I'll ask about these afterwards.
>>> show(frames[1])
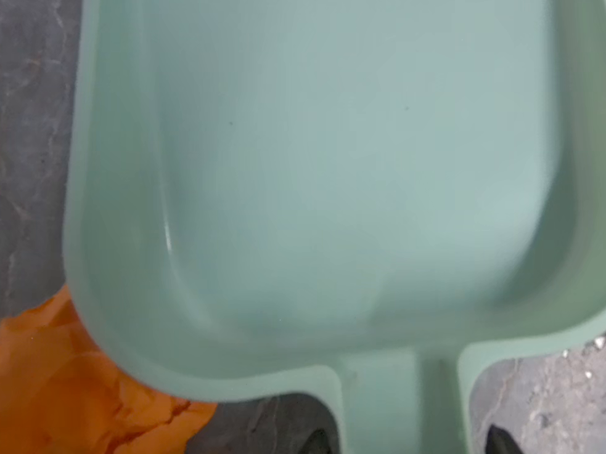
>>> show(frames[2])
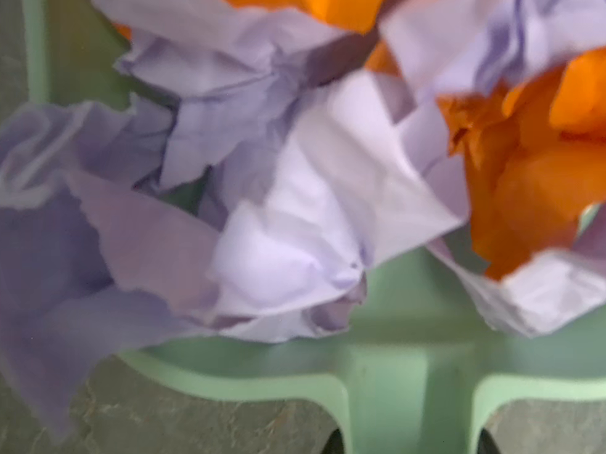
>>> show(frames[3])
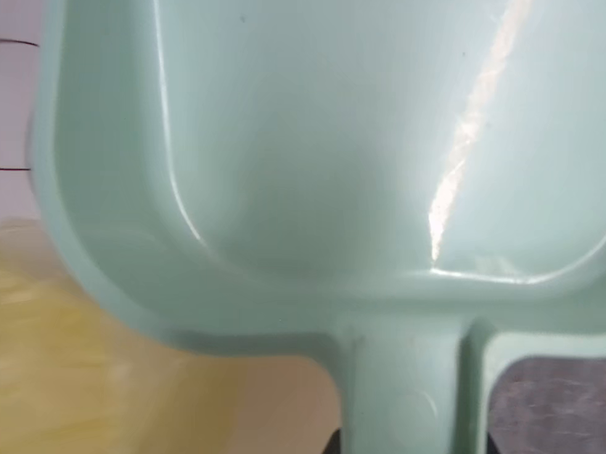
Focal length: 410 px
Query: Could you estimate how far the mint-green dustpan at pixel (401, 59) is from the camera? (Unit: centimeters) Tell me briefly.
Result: I'd say 10.8 cm.
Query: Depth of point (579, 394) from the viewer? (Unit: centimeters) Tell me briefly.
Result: It's about 28.6 cm away.
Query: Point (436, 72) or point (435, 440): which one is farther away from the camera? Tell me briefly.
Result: Point (436, 72).
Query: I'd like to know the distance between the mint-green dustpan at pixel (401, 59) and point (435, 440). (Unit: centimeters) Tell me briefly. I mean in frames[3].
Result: ~8.6 cm
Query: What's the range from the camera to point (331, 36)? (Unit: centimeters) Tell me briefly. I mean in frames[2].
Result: Estimated at 6.8 cm.
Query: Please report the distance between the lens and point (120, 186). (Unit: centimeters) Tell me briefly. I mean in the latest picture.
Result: Its depth is about 10.8 cm.
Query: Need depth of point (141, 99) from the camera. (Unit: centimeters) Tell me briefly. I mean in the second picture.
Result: 9.8 cm from the camera.
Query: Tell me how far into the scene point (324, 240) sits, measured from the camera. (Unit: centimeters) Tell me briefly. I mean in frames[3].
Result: Maybe 11.4 cm.
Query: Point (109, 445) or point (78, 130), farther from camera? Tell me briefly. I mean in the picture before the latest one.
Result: Point (109, 445) lies farther out.
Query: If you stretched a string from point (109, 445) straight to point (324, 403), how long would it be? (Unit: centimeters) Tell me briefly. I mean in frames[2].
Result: It's about 9.1 cm.
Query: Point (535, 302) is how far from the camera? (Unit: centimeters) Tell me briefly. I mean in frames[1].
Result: It's about 10.5 cm away.
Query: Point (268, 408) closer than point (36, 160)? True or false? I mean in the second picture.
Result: false
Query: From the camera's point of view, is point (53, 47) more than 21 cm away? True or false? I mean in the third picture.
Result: false
